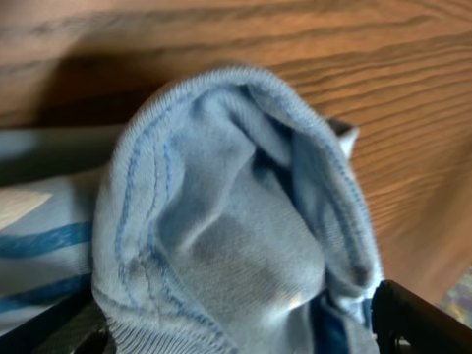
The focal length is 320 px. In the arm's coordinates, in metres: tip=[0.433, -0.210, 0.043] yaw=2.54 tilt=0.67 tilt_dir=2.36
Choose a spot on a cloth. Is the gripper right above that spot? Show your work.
Cloth: pixel (13, 235)
Going straight down, the gripper lands at: (248, 290)
Offset right in the picture ≈ -0.046 m
Offset up in the picture ≈ 0.037 m
Picture right, in the arm's axes = (cos(yaw), sin(yaw)) = (cos(2.54), sin(2.54)) = (-0.824, 0.566)
Picture up, in the arm's axes = (-sin(yaw), cos(yaw)) = (-0.566, -0.824)
Move = offset right × picture right + offset up × picture up = -0.046 × (-0.824, 0.566) + 0.037 × (-0.566, -0.824) = (0.017, -0.057) m
Target = tip + move = (0.433, -0.210) + (0.017, -0.057) = (0.450, -0.267) m
Length of the move = √(0.017² + (-0.057)²) = 0.059 m
Lined up (within 0.02 m)? 0.059 ≥ 0.02, so no
